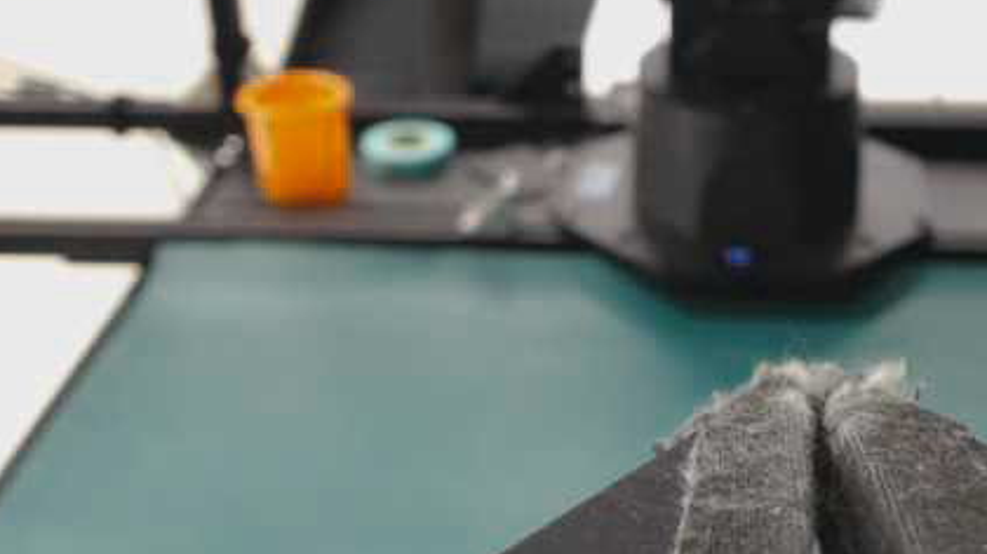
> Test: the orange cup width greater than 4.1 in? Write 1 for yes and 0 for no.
0
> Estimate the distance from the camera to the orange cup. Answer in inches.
Estimated at 32.6 in.
